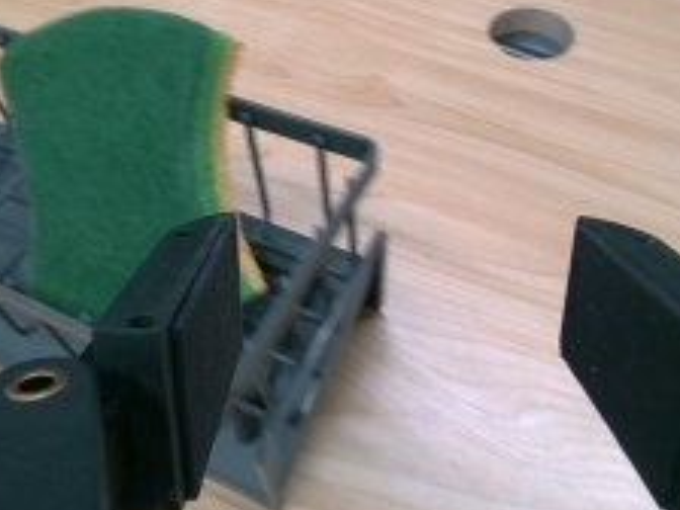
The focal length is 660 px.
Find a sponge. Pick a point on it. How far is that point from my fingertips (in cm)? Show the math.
Where the fingertips would meet: at (403, 281), depth ≈ 11.2 cm
Sponge: at (110, 153), depth ≈ 19.9 cm
Ahead = object depth − fingertip depth = 19.9 − 11.2 = 8.7 cm
Right of the fingertips ≈ -8.1 cm
Down from the fingertips ≈ -3.3 cm
Distance = √(ahead² + right² + down²) = √(8.7² + (-8.1)² + (-3.3)²) = 12.3 cm
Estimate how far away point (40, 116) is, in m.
0.206
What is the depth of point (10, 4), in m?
0.431
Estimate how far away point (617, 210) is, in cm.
31.1
